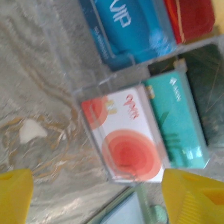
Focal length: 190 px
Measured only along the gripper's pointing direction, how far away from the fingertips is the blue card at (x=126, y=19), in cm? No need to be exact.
It's 9 cm.
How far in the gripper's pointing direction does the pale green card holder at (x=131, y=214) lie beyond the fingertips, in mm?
Estimated 62 mm.
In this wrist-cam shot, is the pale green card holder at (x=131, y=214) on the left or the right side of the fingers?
Should be right.
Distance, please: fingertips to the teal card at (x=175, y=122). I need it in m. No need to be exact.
Looks like 0.09 m.
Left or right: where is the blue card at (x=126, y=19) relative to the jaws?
My answer: right.
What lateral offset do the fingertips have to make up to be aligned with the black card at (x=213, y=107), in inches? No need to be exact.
Should be 4 in right.
